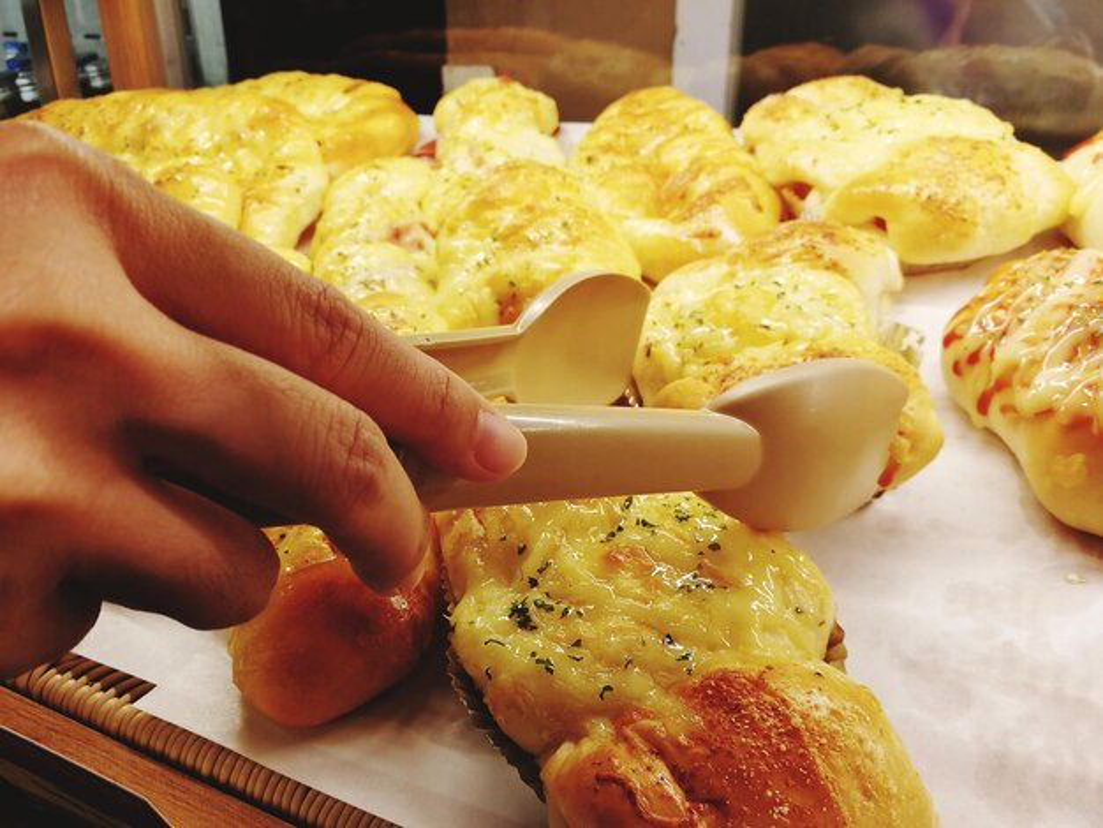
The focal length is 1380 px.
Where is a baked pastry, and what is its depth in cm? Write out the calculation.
Location: (906, 168)
Endpoints: (744, 122), (1065, 214)
Size in pixels = sqrt((1065 - 744)**2 + (214 - 122)**2) = 334 px
Real size ~ 13.0 cm
Distance from the camera = focal length * real size / size in pixels = 1380 * 13.0 / 334 = 53.7 cm
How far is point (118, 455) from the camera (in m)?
0.184
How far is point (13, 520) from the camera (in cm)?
17.6
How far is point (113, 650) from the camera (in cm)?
35.2
